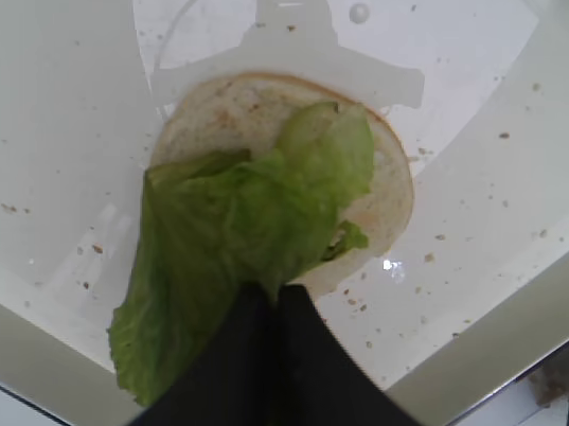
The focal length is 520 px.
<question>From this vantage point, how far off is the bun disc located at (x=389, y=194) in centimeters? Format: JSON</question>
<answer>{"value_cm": 17.1}</answer>
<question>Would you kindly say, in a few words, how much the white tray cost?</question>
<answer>Can't tell from the photo.</answer>
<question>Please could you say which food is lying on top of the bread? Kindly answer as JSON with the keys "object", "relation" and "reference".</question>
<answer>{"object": "lettuce", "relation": "on", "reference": "bread"}</answer>
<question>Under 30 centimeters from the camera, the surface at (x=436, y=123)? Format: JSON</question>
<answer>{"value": true}</answer>
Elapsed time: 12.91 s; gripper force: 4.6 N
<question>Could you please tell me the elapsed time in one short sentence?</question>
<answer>The elapsed time is 12.91 s.</answer>
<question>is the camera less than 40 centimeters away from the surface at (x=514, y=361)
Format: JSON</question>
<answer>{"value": true}</answer>
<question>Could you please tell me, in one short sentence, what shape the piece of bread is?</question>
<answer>The piece of bread is round.</answer>
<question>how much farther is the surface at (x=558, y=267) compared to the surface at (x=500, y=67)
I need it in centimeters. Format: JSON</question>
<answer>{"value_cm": 3.3}</answer>
